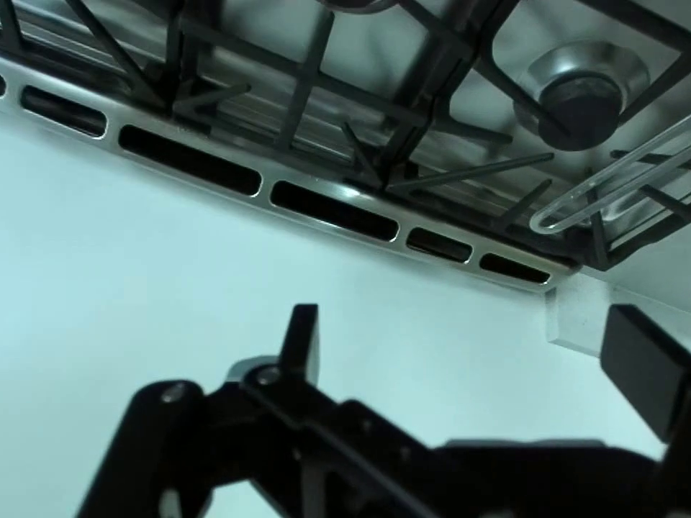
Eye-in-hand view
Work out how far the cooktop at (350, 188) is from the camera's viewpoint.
It's 0.539 m away.

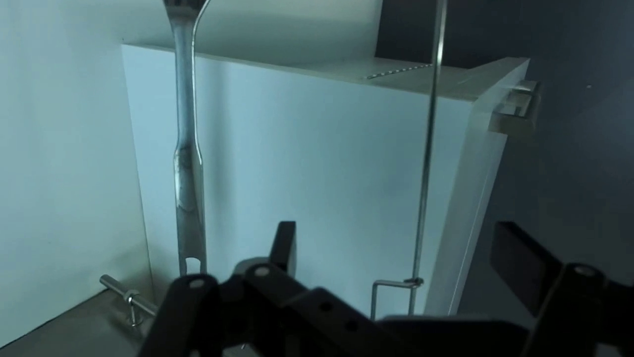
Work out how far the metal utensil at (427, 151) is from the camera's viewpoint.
It's 0.220 m away.

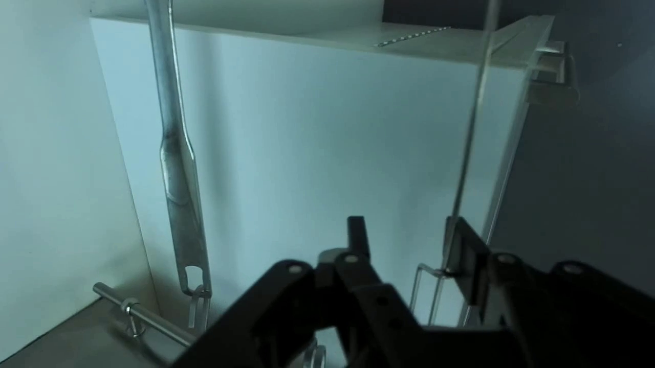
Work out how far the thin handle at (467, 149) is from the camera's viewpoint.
It's 0.193 m away.

